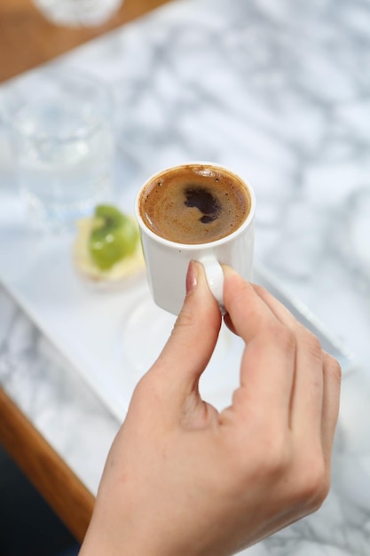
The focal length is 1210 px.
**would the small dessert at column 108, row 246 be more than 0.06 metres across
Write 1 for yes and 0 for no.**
0

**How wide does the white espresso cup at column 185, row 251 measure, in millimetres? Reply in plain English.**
The true width of the white espresso cup at column 185, row 251 is 56 millimetres.

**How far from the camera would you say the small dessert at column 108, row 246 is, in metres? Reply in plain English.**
From the viewpoint of this photo, the small dessert at column 108, row 246 is 0.691 metres away.

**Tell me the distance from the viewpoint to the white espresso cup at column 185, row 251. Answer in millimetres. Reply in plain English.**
The range from the camera to the white espresso cup at column 185, row 251 is 550 millimetres.

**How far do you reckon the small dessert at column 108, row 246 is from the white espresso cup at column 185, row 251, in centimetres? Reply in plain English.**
The white espresso cup at column 185, row 251 lies at a distance from the small dessert at column 108, row 246 of about 14.8 centimetres.

